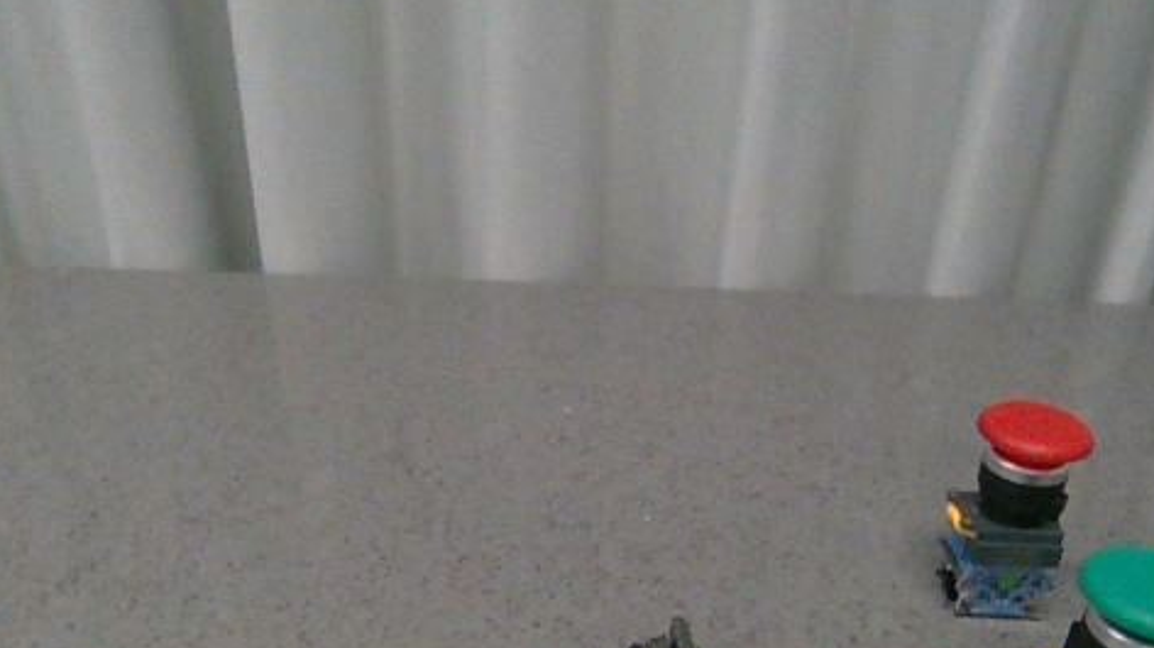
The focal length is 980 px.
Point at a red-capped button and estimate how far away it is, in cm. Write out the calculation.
Pixel: (1035, 436)
Opposite edges: (984, 436), (1091, 436)
Apparent size = 1091 - 984 = 107 px
Real size ≈ 3.6 cm
Distance from the camera = focal length × real size / apparent size = 980 × 3.6 / 107 = 33.0 cm
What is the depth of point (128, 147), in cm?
63.8
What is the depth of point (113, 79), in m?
0.616
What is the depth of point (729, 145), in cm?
62.0
